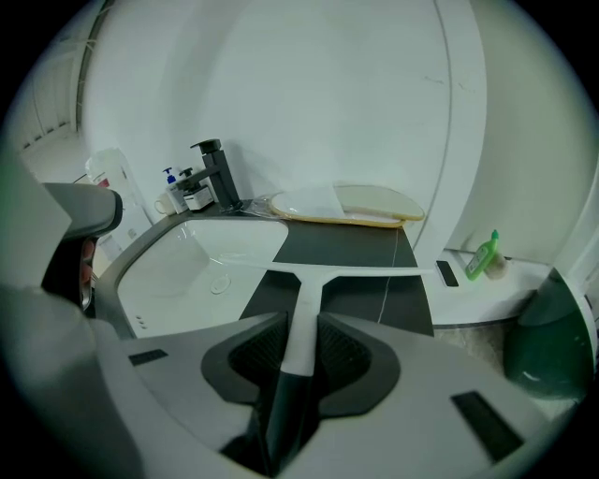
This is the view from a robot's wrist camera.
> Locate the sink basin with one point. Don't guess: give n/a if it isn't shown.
(202, 266)
